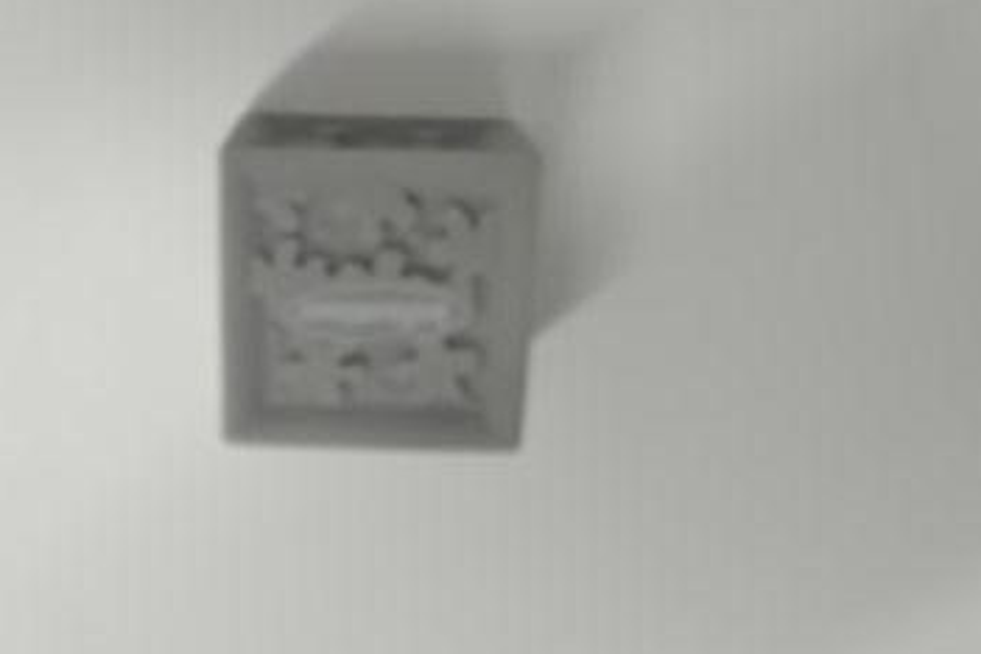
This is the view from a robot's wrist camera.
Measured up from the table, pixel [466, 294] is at 5.0 centimetres.
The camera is 29.2 centimetres above the table.
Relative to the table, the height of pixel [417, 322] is 5.0 centimetres.
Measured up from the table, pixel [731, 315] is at 0.0 centimetres.
